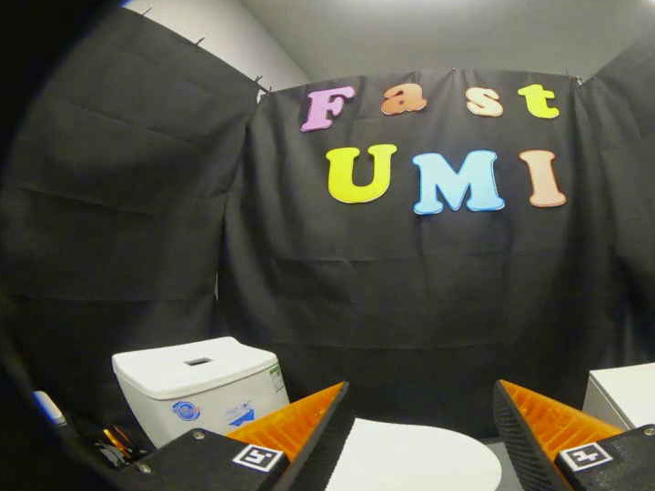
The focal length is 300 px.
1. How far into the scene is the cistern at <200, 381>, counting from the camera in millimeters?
417 mm
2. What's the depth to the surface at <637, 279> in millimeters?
624 mm
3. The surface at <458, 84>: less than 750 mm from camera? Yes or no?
No
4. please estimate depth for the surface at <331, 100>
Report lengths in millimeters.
1393 mm
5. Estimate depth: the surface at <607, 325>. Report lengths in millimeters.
721 mm
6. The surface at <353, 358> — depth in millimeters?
1064 mm
